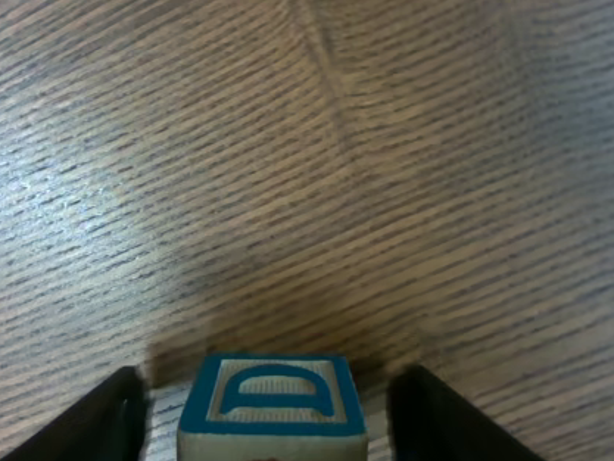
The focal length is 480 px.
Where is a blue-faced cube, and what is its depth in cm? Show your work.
Position in the image: (273, 433)
Edge pixels: (181, 419), (362, 419)
Apparent span = 362 − 181 = 181 px
Real span ≈ 2.7 cm
Depth = focal length × real span ÷ apparent span = 480 × 2.7 ÷ 181 = 7.2 cm
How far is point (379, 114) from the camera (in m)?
0.094
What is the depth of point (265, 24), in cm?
9.2
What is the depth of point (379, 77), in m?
0.093
